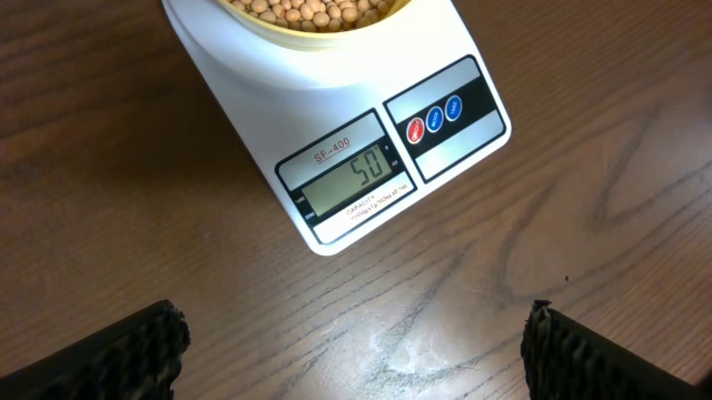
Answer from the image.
Input: How big is the sideways gap from the hand to the scale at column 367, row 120, and which way (mm)?
Output: 5 mm right
Input: Tell me how to nudge the arm so it's aiming right at the small pale yellow bowl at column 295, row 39. [mm]
Output: 27 mm left, 66 mm up
Input: How far past the fingertips, in the pointing direction, is the scale (mm)?
Output: about 137 mm
